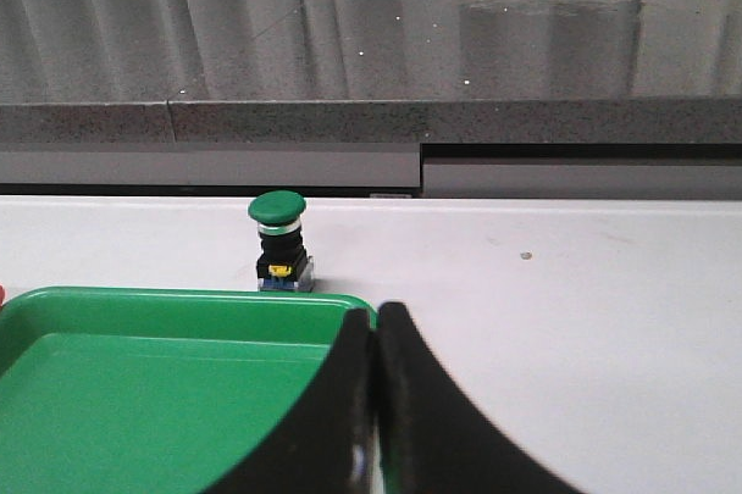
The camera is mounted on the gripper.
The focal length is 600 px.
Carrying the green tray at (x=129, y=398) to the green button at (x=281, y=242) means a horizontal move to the right in the frame.
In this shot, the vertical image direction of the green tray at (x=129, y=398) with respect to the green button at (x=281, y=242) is down.
